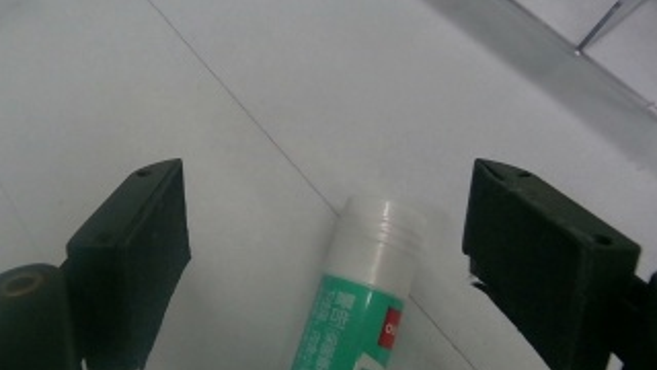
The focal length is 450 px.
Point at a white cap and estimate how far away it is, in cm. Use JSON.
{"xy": [376, 245], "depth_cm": 12.5}
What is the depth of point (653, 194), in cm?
14.7
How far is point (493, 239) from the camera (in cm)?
9.0
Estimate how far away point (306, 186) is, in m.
0.160
